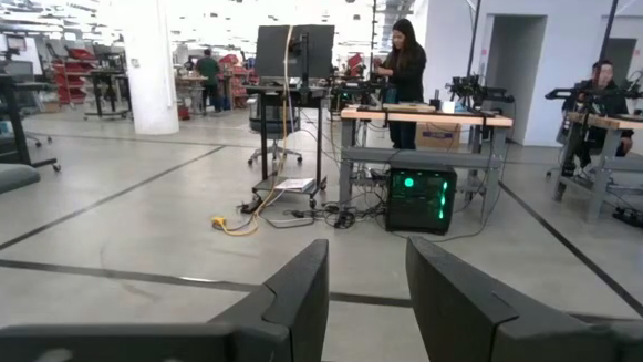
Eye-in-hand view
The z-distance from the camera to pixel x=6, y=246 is 219.8 centimeters.
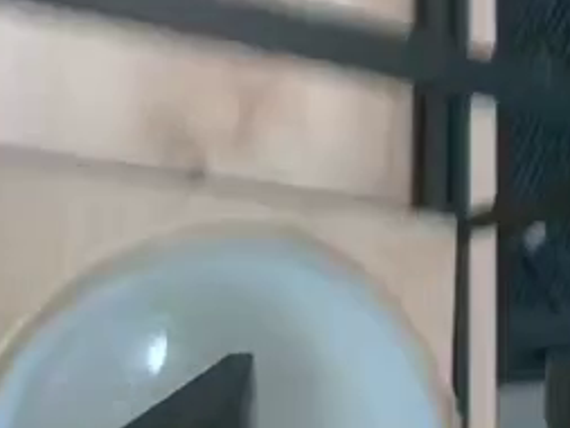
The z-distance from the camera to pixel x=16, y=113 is 28.9 centimeters.
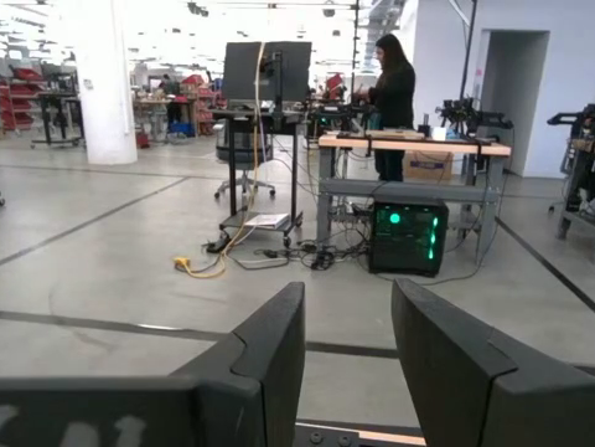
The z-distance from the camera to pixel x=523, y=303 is 221.6 centimeters.
